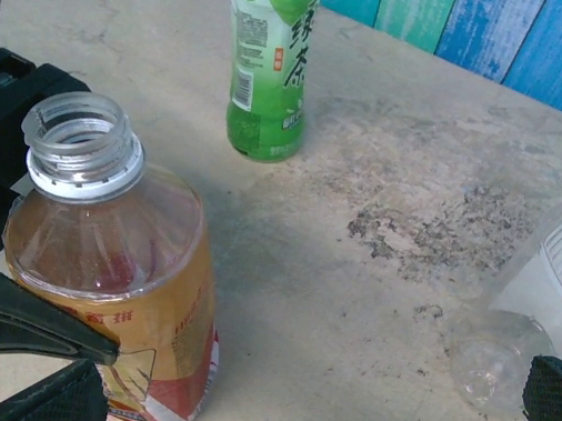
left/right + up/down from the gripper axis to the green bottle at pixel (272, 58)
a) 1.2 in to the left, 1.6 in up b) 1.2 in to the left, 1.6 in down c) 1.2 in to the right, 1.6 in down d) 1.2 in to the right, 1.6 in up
a)
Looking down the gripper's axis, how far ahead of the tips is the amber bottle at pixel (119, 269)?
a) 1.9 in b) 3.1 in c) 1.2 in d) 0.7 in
a)
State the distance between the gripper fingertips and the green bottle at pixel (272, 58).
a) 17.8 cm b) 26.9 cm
b)
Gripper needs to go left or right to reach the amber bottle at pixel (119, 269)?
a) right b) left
b)
